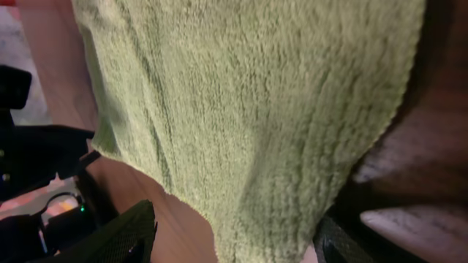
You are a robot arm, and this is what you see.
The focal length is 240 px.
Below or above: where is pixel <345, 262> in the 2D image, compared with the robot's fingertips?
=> Below
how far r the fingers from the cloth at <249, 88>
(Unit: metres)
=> Approx. 0.054 metres
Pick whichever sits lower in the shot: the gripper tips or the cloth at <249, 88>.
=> The gripper tips
